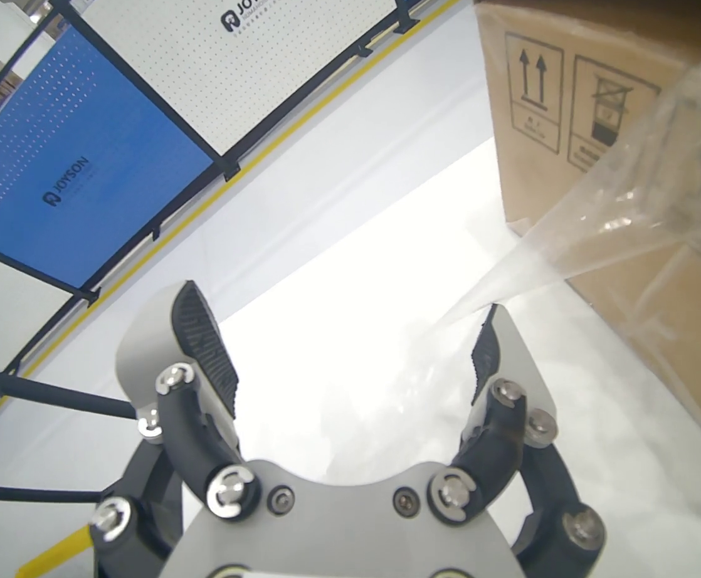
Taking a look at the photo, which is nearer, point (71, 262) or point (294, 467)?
point (294, 467)

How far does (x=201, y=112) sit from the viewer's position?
69.01 inches

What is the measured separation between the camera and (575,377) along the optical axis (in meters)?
0.181

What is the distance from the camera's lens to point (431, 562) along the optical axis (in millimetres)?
50

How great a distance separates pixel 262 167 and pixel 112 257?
1.289m

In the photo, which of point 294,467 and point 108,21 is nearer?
point 294,467

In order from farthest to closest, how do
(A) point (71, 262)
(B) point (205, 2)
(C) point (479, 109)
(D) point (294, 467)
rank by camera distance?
(A) point (71, 262)
(B) point (205, 2)
(C) point (479, 109)
(D) point (294, 467)

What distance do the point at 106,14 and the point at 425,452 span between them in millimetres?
2204

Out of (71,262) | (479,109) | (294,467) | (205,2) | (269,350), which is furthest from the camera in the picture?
(71,262)

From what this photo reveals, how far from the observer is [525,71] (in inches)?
4.77

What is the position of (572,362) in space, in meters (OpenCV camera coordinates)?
(0.139, 0.046, 0.186)

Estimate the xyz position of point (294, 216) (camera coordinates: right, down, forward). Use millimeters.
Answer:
(-273, -355, 1460)

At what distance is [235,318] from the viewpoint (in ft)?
1.160

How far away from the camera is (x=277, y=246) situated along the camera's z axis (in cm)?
141.5

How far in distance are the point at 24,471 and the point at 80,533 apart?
0.857 m

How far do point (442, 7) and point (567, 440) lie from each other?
2508 millimetres

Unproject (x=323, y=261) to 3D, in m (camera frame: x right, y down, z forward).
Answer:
(-0.029, -0.031, 0.331)

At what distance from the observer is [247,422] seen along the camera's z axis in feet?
0.912

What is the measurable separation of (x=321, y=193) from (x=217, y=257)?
678 millimetres

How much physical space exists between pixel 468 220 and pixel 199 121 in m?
2.073

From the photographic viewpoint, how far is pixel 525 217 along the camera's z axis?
20.4 centimetres

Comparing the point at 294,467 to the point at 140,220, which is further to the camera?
the point at 140,220

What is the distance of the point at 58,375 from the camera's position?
6.025 feet
